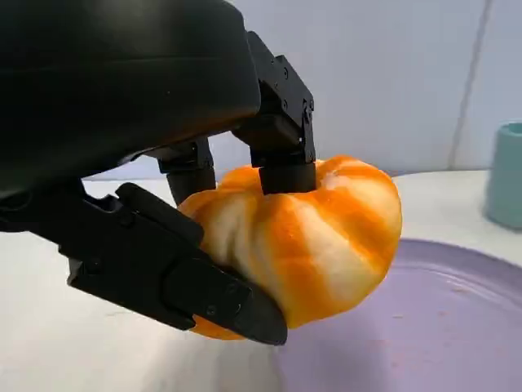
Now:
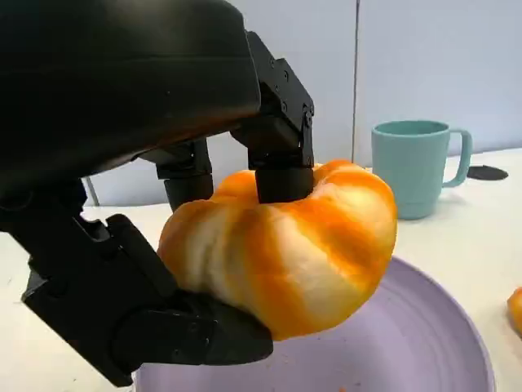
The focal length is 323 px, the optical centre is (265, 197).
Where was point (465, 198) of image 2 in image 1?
out of view
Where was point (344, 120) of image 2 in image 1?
[452, 119]
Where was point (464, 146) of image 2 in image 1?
out of view
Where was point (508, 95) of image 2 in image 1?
out of view
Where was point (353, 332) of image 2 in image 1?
[487, 350]
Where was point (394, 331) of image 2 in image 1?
out of view
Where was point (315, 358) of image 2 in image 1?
[446, 371]
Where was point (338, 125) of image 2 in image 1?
[444, 124]
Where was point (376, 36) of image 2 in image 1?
[508, 27]
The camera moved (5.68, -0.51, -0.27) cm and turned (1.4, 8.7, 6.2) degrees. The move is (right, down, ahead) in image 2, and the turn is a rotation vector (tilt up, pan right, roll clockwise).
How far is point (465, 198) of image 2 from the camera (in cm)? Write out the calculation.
Match in image 1: out of view, so can't triangulate
Estimated depth ≈ 38.6 cm
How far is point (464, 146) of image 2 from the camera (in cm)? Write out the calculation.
Match in image 1: out of view, so can't triangulate
Estimated depth ≈ 33.0 cm
